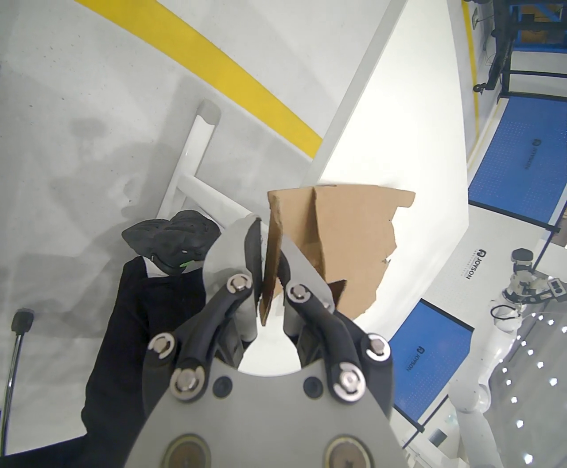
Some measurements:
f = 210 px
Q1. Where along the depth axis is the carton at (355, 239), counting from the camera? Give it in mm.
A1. Around 199 millimeters.

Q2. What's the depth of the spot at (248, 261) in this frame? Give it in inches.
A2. Around 4.1 inches.

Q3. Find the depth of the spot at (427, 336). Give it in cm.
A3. Around 264.1 centimeters.

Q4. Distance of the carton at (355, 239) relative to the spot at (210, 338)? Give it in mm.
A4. Around 166 millimeters.

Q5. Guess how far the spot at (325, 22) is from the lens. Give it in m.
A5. Around 0.740 meters.

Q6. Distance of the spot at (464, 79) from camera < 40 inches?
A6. No.

